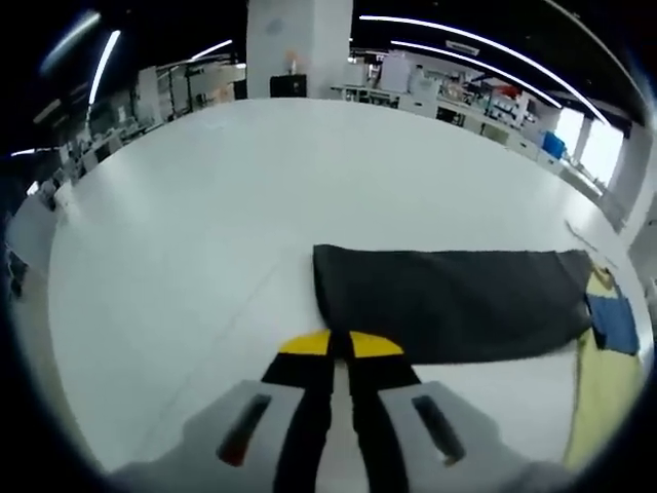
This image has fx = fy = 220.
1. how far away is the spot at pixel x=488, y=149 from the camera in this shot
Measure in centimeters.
roughly 53.5 cm
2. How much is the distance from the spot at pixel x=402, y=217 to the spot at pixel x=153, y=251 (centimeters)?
roughly 27.3 cm
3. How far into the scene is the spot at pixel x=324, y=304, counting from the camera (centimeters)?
roughly 14.2 cm
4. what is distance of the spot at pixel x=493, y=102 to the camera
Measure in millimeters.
roughly 3653 mm
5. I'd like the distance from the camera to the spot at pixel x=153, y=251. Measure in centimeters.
roughly 16.7 cm
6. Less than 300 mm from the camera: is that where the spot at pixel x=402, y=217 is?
yes
